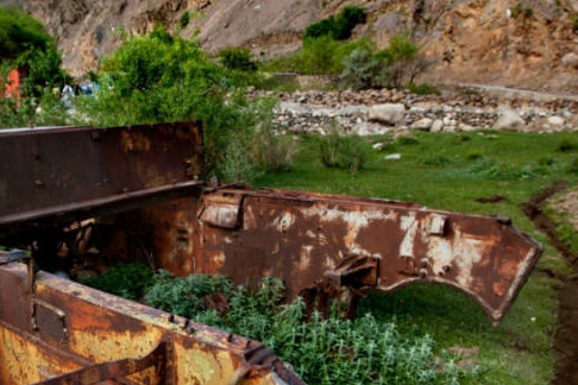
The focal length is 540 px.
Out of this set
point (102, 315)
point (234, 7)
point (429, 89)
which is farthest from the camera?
point (234, 7)

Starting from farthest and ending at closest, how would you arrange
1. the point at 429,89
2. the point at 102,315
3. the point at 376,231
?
1. the point at 429,89
2. the point at 376,231
3. the point at 102,315

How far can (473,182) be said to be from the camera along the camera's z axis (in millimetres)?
11462

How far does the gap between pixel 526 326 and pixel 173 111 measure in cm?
612

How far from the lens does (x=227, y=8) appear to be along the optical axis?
4659 centimetres

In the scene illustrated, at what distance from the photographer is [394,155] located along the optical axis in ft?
47.3

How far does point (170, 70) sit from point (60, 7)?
7430 cm

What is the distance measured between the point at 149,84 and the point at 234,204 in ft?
18.1

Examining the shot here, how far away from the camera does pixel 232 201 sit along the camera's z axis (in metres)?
4.63

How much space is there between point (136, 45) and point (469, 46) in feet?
59.4

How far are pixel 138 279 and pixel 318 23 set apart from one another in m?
29.8

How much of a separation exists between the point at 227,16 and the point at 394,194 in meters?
38.3

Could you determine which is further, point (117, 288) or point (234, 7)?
point (234, 7)

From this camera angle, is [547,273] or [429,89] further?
[429,89]

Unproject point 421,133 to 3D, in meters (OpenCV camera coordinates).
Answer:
(3.69, -1.62, 17.42)

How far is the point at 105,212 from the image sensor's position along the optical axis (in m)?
3.96

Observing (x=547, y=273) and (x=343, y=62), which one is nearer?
(x=547, y=273)

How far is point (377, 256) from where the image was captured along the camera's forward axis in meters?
4.14

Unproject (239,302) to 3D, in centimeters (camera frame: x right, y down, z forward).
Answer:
(-40, 88, 425)

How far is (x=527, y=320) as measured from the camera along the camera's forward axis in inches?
219

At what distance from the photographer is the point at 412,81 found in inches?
953

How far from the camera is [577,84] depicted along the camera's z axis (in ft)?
70.7

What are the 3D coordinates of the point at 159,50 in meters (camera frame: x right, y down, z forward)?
(-2.26, -2.43, 9.35)
